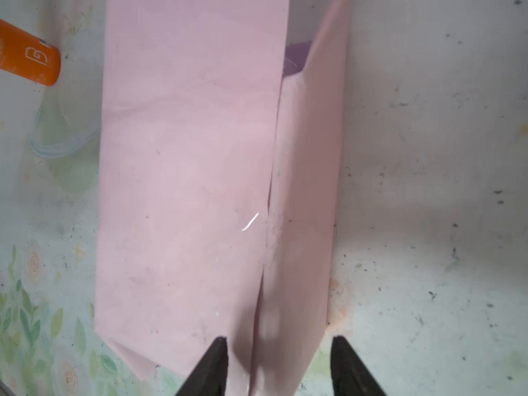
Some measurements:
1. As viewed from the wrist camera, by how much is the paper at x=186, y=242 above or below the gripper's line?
1.0 inches up
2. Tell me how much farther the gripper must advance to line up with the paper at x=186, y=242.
1.5 inches
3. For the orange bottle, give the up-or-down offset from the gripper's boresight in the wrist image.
4.9 inches up
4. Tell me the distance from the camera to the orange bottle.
11.8 inches
